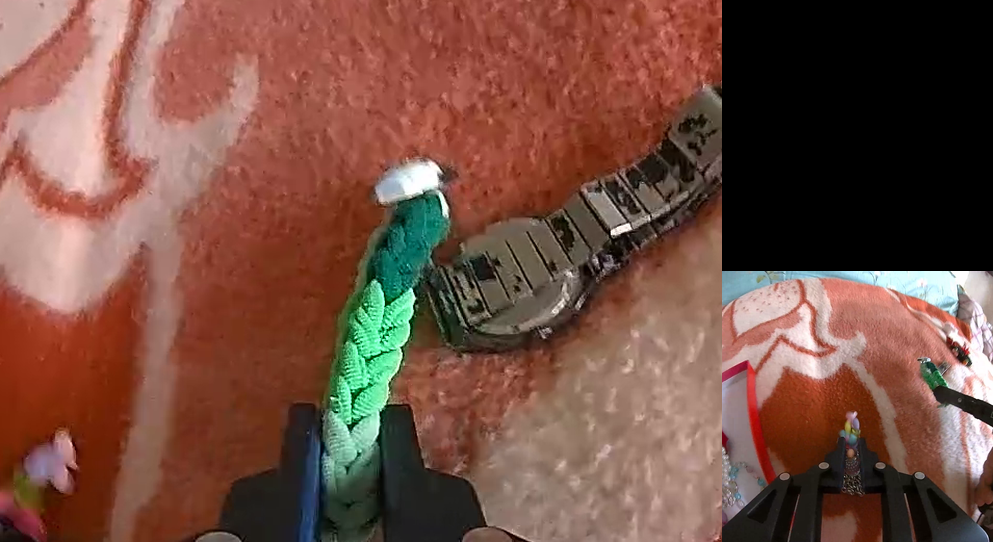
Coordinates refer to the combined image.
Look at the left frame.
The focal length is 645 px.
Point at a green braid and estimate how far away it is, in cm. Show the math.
Location: (377, 335)
Edge pixels: (335, 347), (402, 363)
Size in the image = √((402 - 335)² + (363 - 347)²) = 69 px
True size ≈ 1.3 cm
Depth = focal length · true size / size in the image = 645 · 1.3 / 69 = 12.2 cm
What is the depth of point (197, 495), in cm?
15.3
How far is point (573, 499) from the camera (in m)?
0.105
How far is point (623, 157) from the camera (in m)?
0.138
